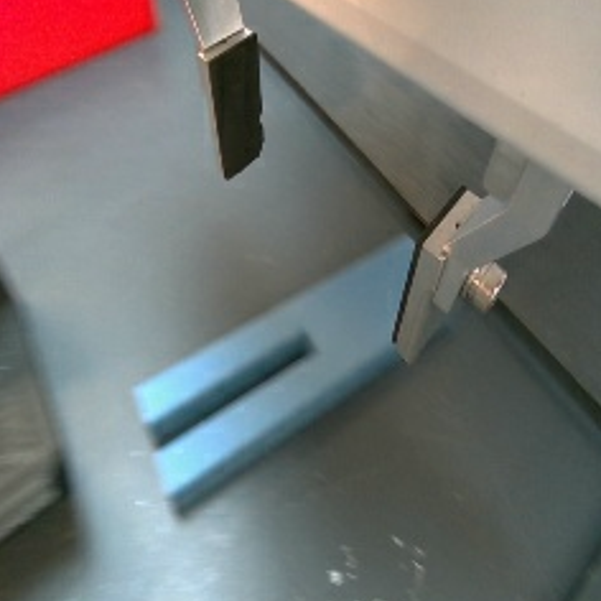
**Question:** Is the point at (261, 495) farther from the camera than the point at (347, 110), or is it the other way around?
**Answer:** The point at (347, 110)

**Question:** How far away does the point at (373, 131) sit from the point where this was shot?
**Answer:** 260mm

**Question:** How far from the camera would you say the point at (339, 95) is?
**Answer:** 277mm

**Question:** What's the z-distance of the point at (225, 141) from the camera?
**Answer:** 153mm

**Question:** Measure the straight-line distance from the point at (225, 141) to the point at (339, 95).
**Answer:** 149mm

**Question:** As seen in the photo, which lies farther from the camera: the point at (90, 171) or the point at (454, 350)?
**Answer:** The point at (90, 171)

**Question:** Kindly provide the distance between the point at (454, 350) and the point at (347, 110).
**Answer:** 144mm

